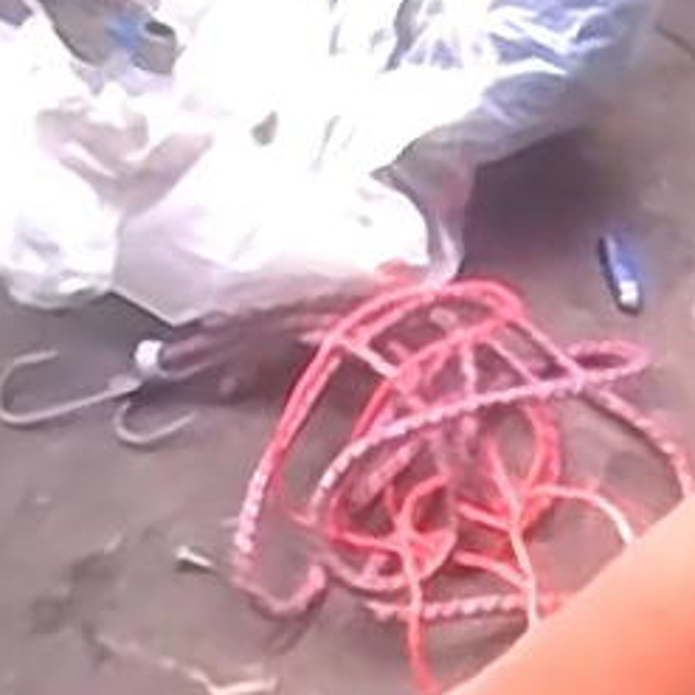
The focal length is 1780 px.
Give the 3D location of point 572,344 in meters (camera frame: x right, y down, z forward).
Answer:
(0.087, -0.001, 0.683)

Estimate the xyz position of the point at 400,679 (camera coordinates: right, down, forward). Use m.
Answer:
(0.019, 0.113, 0.623)

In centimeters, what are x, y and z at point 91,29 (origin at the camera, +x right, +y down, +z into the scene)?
(-9.9, -12.3, 69.4)

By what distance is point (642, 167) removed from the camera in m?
0.73

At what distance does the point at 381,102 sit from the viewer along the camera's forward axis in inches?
27.61

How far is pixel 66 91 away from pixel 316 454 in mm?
165

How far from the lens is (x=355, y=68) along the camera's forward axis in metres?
0.71

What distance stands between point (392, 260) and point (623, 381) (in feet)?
0.32

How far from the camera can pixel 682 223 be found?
0.72m

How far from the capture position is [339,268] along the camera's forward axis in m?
0.66

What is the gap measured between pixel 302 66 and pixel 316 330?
0.11 m

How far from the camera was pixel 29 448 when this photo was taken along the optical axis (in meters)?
0.69

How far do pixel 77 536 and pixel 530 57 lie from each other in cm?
24.1

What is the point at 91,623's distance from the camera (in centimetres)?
65.0

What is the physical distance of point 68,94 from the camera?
2.220 ft

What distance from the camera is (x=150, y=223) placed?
682 mm
